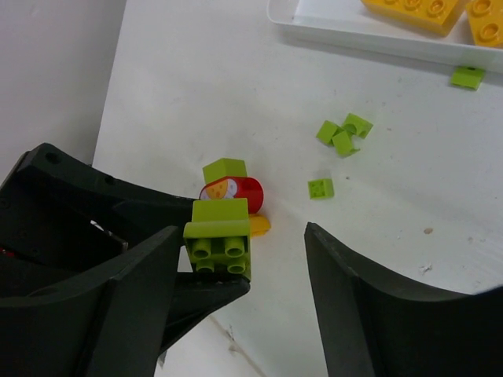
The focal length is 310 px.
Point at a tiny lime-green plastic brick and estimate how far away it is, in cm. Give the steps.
Position in the image: (320, 188)
Endpoints: (308, 190), (333, 187)
Apparent span = sqrt((333 - 308)^2 + (190 - 187)^2) = 25 px
Actual span ≈ 2.0 cm
Depth = focal length * actual span / apparent span = 310 * 2.0 / 25 = 24.8 cm
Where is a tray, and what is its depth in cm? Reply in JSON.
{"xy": [341, 23], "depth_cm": 25.3}
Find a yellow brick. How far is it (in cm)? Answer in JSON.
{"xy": [435, 16], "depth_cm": 19.0}
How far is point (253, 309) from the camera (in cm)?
32.0
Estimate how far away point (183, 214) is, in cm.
18.9
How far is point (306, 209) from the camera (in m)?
0.278
